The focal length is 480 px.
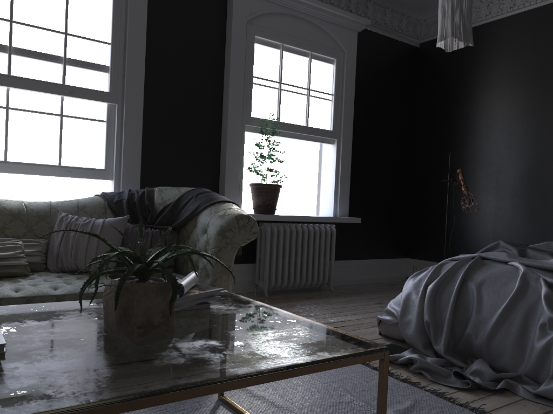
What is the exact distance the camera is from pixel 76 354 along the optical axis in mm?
1337

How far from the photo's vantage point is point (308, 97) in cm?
584

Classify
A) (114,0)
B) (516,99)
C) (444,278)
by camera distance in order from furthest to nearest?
(516,99) > (114,0) > (444,278)

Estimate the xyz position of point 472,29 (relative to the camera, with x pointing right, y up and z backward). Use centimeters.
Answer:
(262, 250, -639)

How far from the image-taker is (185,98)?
5.02m

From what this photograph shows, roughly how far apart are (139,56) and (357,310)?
3.27m

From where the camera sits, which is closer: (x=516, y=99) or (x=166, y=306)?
(x=166, y=306)

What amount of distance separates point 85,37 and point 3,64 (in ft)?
2.43

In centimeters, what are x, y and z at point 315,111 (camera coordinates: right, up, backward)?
(48, 130, -592)

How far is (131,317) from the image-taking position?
1425 millimetres

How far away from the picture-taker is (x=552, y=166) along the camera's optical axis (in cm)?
550

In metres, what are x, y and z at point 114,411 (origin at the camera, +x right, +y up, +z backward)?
(-0.35, -0.43, -1.05)

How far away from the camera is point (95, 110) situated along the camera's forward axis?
448cm

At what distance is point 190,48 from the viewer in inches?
198

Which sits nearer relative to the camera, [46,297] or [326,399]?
[326,399]

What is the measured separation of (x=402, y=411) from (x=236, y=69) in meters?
3.95

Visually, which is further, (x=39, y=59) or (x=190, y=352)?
(x=39, y=59)

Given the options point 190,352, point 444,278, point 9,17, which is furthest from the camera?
point 9,17

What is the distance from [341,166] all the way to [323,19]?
5.93 feet

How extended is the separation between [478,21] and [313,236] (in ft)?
12.0

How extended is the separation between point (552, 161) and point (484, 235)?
1.21 metres

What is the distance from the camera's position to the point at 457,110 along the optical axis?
6540mm

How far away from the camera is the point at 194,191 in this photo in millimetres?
3996
